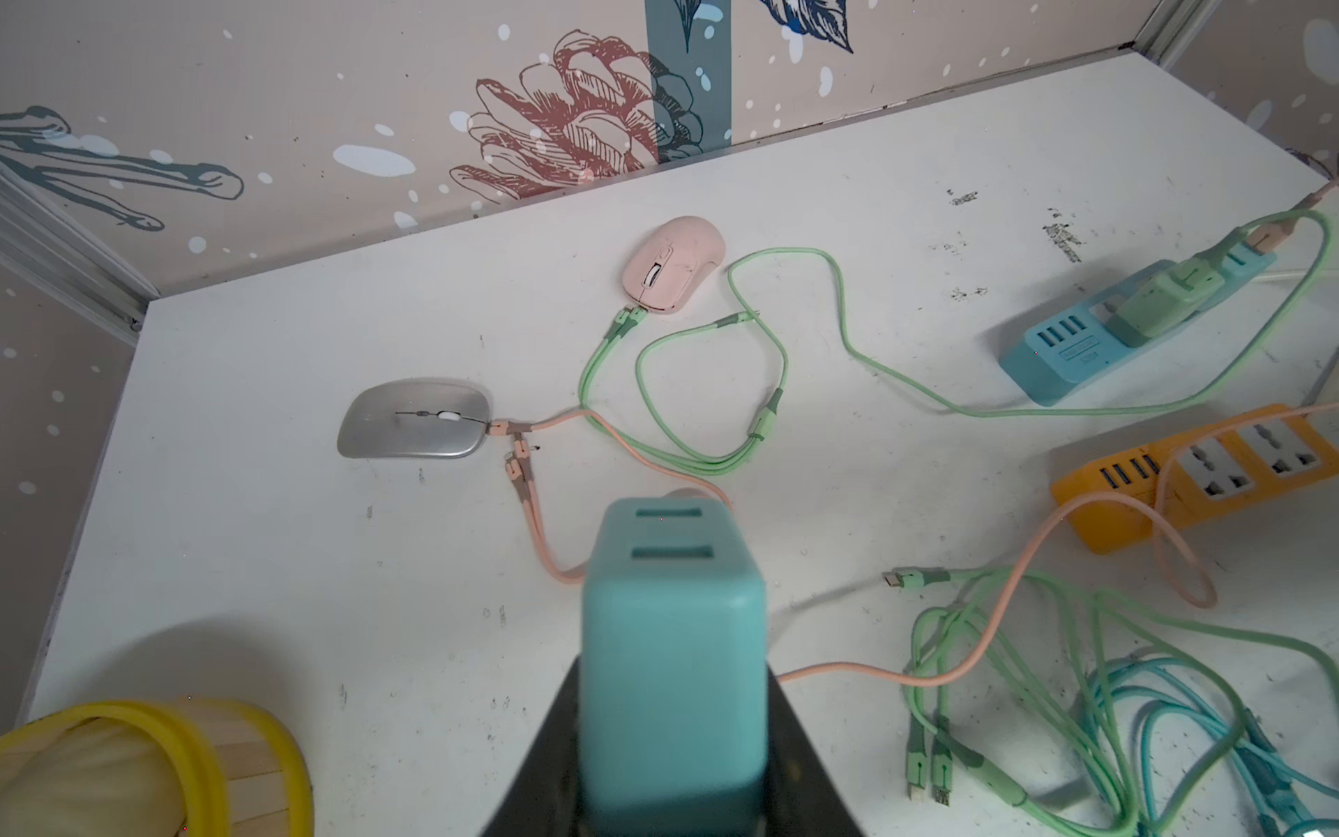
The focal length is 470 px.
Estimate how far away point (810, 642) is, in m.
0.284
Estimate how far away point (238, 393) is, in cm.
38.5
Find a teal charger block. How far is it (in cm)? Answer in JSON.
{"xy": [671, 736], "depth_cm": 6.3}
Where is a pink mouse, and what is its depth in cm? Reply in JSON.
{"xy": [681, 254], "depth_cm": 39.1}
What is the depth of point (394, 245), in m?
0.460
